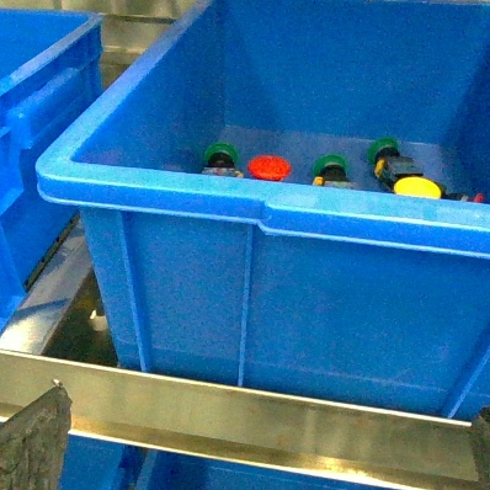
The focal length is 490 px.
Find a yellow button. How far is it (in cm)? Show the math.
Position in the image: (410, 185)
Endpoints: (396, 184), (440, 189)
Span in the image = √((440 − 396)² + (189 − 184)²) = 44 px
Physical span ≈ 4.5 cm
Depth = focal length × physical span ÷ span in the image = 490 × 4.5 ÷ 44 = 50.1 cm
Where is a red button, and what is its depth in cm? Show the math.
Position in the image: (265, 166)
Endpoints: (248, 168), (291, 168)
Span in the image = 291 − 248 = 43 px
Physical span ≈ 4.9 cm
Depth = focal length × physical span ÷ span in the image = 490 × 4.9 ÷ 43 = 55.8 cm
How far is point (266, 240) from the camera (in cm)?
24.3
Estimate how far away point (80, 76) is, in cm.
46.2
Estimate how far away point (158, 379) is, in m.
0.309
